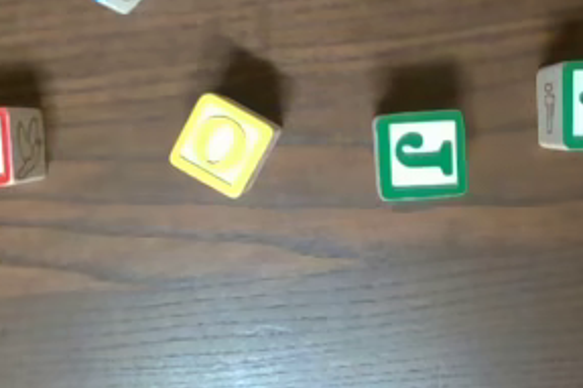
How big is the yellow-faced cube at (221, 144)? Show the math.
Real span ~ 3.1 cm
Edges: (185, 126), (261, 164)
Span in the image = sqrt((261 - 185)**2 + (164 - 126)**2) = 85 px
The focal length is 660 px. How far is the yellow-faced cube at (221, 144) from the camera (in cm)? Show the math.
Depth = focal length * real span / span in the image = 660 * 3.1 / 85 = 24.1 cm
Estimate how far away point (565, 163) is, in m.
0.251
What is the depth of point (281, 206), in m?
0.268
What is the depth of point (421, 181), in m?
0.230
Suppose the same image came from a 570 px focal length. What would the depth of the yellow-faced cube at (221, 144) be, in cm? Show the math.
Depth = focal length * real span / span in the image = 570 * 3.1 / 85 = 20.8 cm
